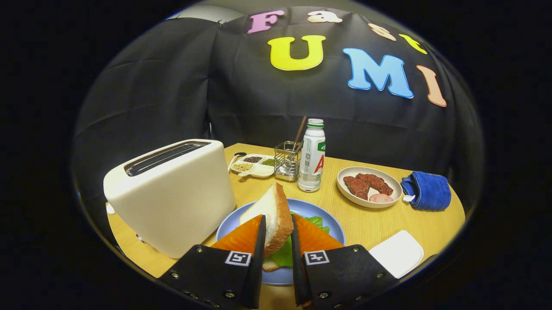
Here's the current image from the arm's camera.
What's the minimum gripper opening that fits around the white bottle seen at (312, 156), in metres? about 0.054 m
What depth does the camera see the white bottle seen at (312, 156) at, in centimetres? about 31.7 cm
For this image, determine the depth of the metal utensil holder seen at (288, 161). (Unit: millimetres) about 408 mm
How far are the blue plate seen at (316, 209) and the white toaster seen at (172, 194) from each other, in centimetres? about 24.3 cm
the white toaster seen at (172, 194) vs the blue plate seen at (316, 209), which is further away the blue plate
